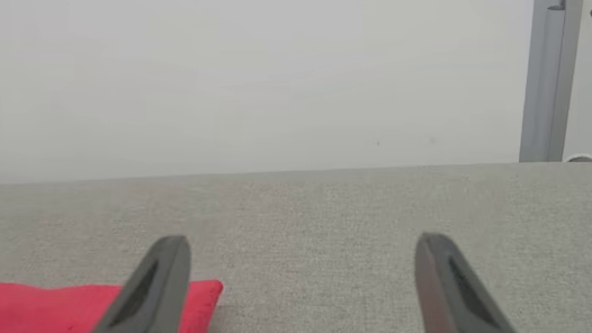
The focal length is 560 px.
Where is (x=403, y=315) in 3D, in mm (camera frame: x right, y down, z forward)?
(61, 85, 318)

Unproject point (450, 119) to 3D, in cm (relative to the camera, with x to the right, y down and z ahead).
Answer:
(17.9, -5.3, 64.6)

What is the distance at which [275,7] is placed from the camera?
0.603m

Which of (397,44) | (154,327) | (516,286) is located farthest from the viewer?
(397,44)

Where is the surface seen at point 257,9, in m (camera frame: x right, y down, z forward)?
(-0.044, -0.172, 0.606)

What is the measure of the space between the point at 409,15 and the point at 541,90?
7.84 inches

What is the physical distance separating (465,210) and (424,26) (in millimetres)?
265

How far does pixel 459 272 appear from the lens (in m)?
0.095

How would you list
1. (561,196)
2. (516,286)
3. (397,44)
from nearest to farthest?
(516,286) → (561,196) → (397,44)

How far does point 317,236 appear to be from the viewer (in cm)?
39.1

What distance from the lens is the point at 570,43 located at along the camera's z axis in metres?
0.647

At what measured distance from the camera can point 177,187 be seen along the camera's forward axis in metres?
0.482

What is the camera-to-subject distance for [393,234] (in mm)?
387

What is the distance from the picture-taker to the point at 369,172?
0.480m

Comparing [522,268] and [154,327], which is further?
[522,268]

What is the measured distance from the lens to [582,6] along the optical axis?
63.3 centimetres

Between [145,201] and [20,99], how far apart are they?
32.3 cm

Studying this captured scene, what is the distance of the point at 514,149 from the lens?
25.81 inches

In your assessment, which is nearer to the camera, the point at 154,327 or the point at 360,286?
the point at 154,327

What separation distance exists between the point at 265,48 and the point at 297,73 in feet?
0.154

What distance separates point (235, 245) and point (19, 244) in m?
0.173

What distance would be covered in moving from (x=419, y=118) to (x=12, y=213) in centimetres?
43.7

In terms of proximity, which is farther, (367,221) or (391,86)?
(391,86)
